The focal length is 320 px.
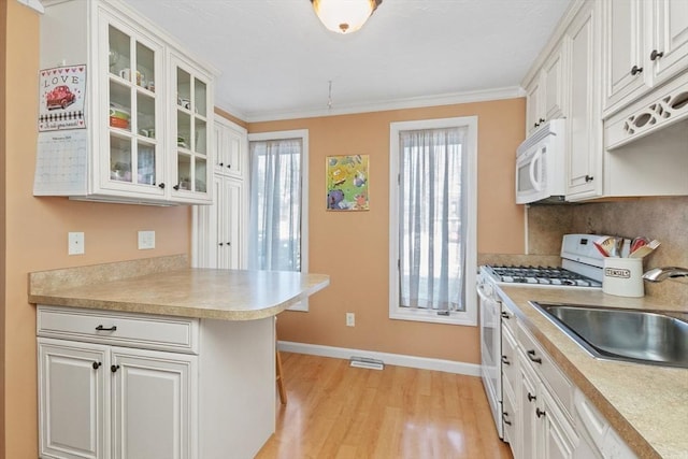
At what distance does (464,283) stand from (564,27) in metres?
1.93

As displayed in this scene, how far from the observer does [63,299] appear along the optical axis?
1.46 m

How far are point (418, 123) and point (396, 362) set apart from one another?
7.27ft

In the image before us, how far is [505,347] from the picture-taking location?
5.80ft

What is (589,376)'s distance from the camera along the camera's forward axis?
78 cm

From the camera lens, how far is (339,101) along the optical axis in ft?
9.73

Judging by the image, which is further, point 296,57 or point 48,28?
point 296,57

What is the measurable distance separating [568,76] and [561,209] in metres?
1.18

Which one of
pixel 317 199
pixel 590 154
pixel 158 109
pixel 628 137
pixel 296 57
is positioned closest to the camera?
pixel 628 137

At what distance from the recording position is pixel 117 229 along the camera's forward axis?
6.34 ft

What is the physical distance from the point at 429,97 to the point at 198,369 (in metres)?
2.69

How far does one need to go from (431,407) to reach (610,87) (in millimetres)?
2139

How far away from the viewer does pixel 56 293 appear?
4.97 feet

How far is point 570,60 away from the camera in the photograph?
171 centimetres

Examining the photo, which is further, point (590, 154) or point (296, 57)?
point (296, 57)

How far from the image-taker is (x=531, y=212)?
261 cm

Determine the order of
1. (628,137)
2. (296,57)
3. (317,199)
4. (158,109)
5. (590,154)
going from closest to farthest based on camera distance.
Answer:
(628,137)
(590,154)
(158,109)
(296,57)
(317,199)

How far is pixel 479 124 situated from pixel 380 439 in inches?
99.4

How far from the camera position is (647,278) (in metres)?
1.00

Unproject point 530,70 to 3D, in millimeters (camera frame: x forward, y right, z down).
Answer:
(2307, 1360, -1160)

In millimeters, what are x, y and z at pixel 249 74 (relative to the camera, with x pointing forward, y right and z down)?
(2459, -731, -1203)

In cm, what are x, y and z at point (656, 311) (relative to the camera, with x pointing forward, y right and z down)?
(128, 126, 33)

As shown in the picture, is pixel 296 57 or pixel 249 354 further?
pixel 296 57
